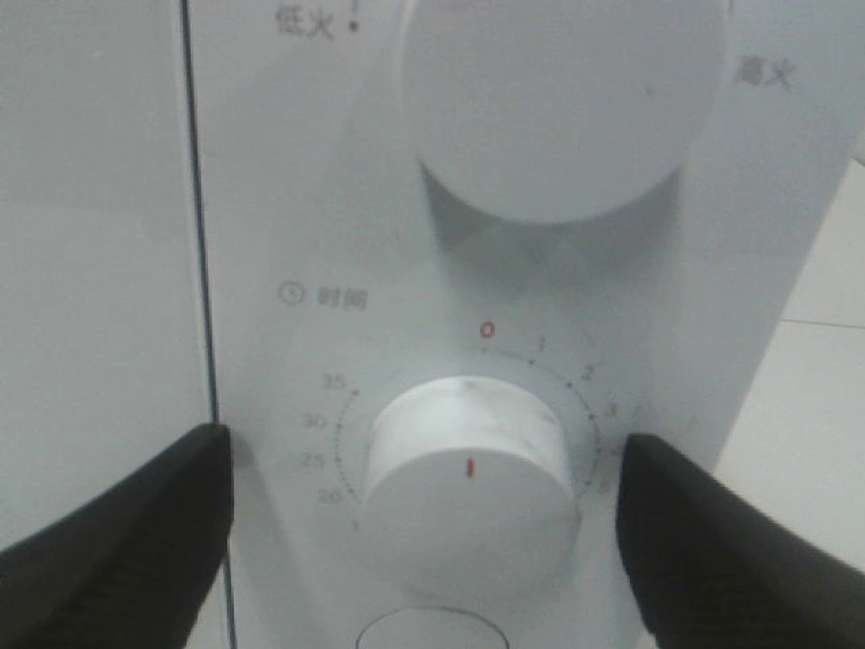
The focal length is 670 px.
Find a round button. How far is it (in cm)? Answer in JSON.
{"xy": [550, 108], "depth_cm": 7.7}
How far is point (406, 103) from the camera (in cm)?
7.8
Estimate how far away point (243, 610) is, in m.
0.144
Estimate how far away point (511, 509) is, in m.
0.108
